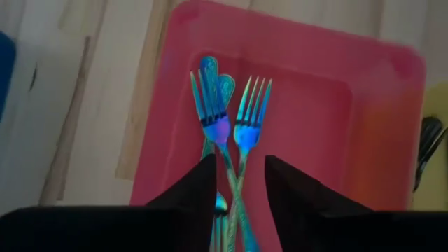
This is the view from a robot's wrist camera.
> Would the red tray at (x=315, y=105) remain out ahead of the end effector after it moves 9in forward?
(A) Yes
(B) No
B
> what's the side-to-side gap from the fingers to the red tray at (x=315, y=105)
(A) left by 3.2in
(B) right by 3.2in
B
